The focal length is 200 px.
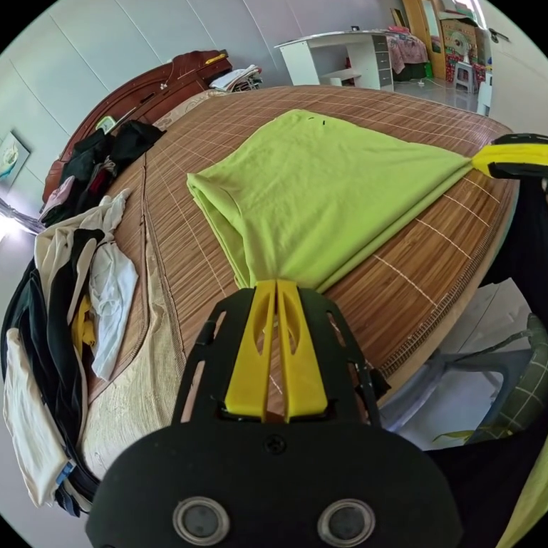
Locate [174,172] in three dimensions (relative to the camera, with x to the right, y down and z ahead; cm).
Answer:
(-31.2, -32.5, 54.9)

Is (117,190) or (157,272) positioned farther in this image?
(117,190)

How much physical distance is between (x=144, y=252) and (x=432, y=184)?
488 millimetres

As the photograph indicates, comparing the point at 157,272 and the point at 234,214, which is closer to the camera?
the point at 234,214

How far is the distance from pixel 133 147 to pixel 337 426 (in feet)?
5.79

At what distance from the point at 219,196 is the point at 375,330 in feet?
0.88

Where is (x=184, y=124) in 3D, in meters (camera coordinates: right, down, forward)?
(-0.598, -1.017, 1.071)

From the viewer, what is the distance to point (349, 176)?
237 mm

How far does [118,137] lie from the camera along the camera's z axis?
3.529 ft

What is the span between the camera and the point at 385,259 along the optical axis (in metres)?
0.16

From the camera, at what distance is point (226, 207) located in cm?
27.2

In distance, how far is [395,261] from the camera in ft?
0.52

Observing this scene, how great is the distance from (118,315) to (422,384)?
30.72 inches

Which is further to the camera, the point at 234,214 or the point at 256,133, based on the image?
the point at 256,133

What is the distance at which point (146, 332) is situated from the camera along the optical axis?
241mm

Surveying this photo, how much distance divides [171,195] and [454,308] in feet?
1.88

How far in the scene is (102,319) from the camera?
0.972 feet

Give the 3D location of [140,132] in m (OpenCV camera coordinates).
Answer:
(-0.996, -1.083, 1.110)

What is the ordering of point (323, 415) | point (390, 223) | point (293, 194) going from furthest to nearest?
point (293, 194)
point (390, 223)
point (323, 415)

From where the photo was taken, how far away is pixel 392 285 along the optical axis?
0.15 metres

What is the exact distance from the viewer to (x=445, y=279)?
136 mm

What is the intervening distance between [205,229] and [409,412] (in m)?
0.66

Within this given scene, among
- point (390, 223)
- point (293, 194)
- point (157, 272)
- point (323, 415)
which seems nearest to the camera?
point (323, 415)
